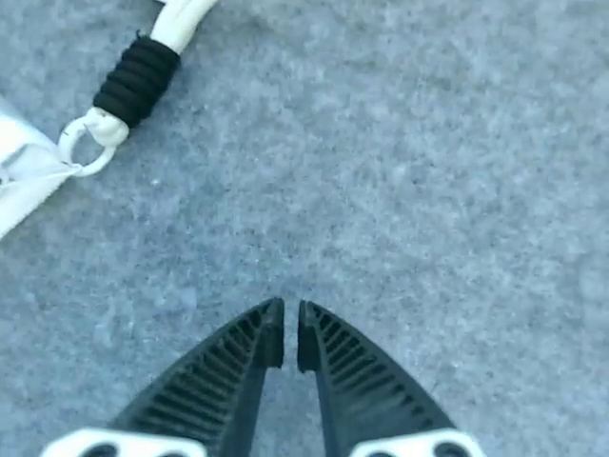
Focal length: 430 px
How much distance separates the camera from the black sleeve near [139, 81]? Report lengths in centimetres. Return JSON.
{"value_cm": 14.4}
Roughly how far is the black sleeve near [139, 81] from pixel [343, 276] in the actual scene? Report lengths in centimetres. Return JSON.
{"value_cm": 9.4}
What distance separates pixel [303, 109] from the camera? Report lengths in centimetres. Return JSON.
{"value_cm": 15.0}
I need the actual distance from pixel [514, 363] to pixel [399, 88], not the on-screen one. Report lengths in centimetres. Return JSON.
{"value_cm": 9.7}
